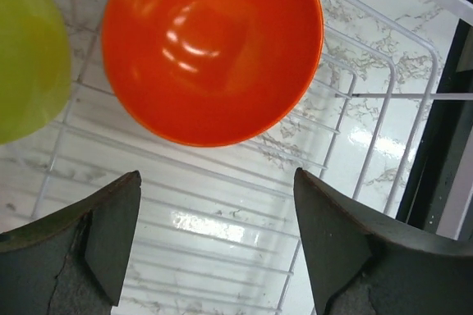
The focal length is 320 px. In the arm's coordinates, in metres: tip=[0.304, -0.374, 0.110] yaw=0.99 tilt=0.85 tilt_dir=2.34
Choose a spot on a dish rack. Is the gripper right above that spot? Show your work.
Dish rack: at (216, 262)
Spot straight below the gripper: (186, 155)
Offset right in the picture ≈ 0.023 m
Offset up in the picture ≈ -0.089 m
Picture right, in the arm's axes = (cos(yaw), sin(yaw)) = (cos(0.99), sin(0.99)) = (0.549, 0.836)
Picture up, in the arm's axes = (-sin(yaw), cos(yaw)) = (-0.836, 0.549)
Move = offset right × picture right + offset up × picture up = 0.023 × (0.549, 0.836) + (-0.089) × (-0.836, 0.549) = (0.087, -0.030) m
Target = tip + move = (0.304, -0.374) + (0.087, -0.030) = (0.391, -0.404) m
Distance to move = √(0.087² + (-0.030)²) = 0.092 m
Lined up (within 0.02 m)? 0.092 ≥ 0.02, so no
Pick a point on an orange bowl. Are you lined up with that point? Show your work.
Orange bowl: at (212, 33)
Spot straight below the gripper: (186, 155)
Offset right in the picture ≈ 0.010 m
Offset up in the picture ≈ 0.080 m
Picture right, in the arm's axes = (cos(yaw), sin(yaw)) = (cos(0.99), sin(0.99)) = (0.549, 0.836)
Picture up, in the arm's axes = (-sin(yaw), cos(yaw)) = (-0.836, 0.549)
Move = offset right × picture right + offset up × picture up = 0.010 × (0.549, 0.836) + 0.080 × (-0.836, 0.549) = (-0.061, 0.052) m
Target = tip + move = (0.304, -0.374) + (-0.061, 0.052) = (0.243, -0.322) m
Distance to move = √((-0.061)² + 0.052²) = 0.080 m
Lined up (within 0.02 m)? 0.080 ≥ 0.02, so no
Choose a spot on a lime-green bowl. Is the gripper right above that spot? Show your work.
Lime-green bowl: at (11, 57)
Spot straight below the gripper: (186, 155)
Offset right in the picture ≈ -0.080 m
Offset up in the picture ≈ 0.050 m
Picture right, in the arm's axes = (cos(yaw), sin(yaw)) = (cos(0.99), sin(0.99)) = (0.549, 0.836)
Picture up, in the arm's axes = (-sin(yaw), cos(yaw)) = (-0.836, 0.549)
Move = offset right × picture right + offset up × picture up = -0.080 × (0.549, 0.836) + 0.050 × (-0.836, 0.549) = (-0.086, -0.039) m
Target = tip + move = (0.304, -0.374) + (-0.086, -0.039) = (0.218, -0.413) m
Distance to move = √((-0.086)² + (-0.039)²) = 0.094 m
Lined up (within 0.02 m)? 0.094 ≥ 0.02, so no
